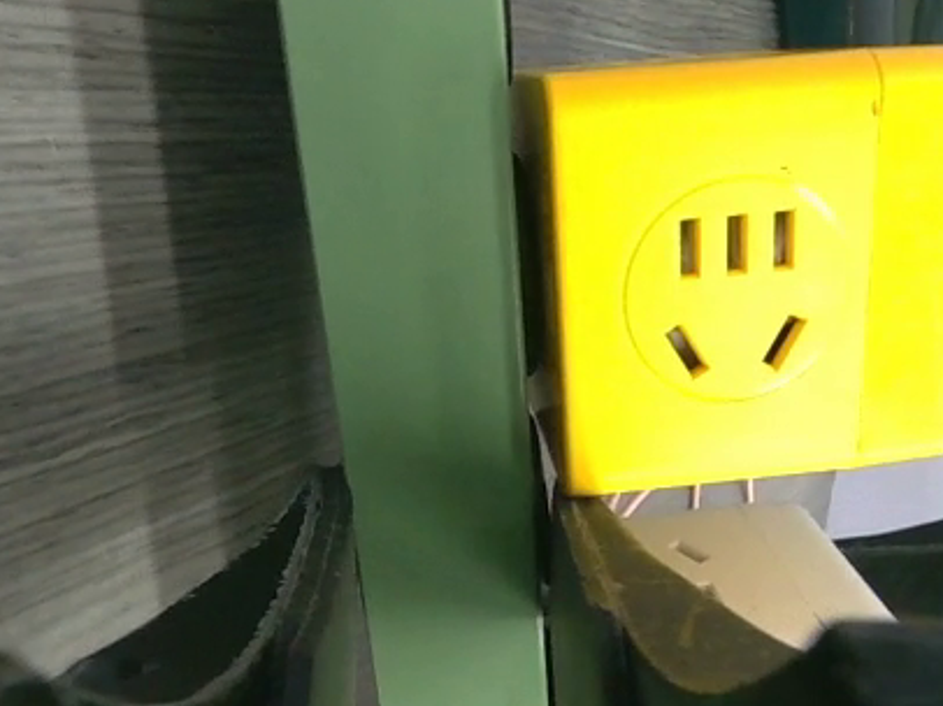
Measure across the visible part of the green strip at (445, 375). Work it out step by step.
True size: about 2.6 cm
Endpoints: (335, 384), (520, 369)
Apparent size = sqrt((520 - 335)^2 + (384 - 369)^2) = 186 px
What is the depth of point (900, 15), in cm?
31.2
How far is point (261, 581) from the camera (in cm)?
9.7
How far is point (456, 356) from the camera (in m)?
0.13
